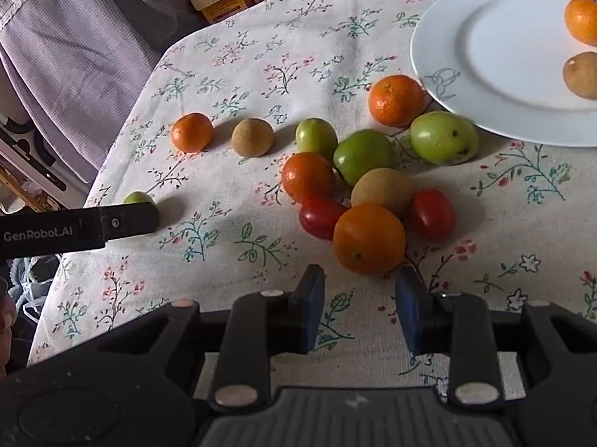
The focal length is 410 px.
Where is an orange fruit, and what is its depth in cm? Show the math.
Location: (368, 235)
Edges: (333, 235), (405, 243)
Span in the image = √((405 - 333)² + (243 - 235)²) = 72 px
True span ≈ 3.2 cm
Depth = focal length × true span / span in the image = 410 × 3.2 / 72 = 18.2 cm
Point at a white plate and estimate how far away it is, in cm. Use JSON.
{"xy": [491, 49], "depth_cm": 25.7}
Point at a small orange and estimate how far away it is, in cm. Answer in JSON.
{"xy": [191, 130], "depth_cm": 29.2}
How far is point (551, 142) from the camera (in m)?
0.184
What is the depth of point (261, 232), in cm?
23.2
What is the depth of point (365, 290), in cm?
18.5
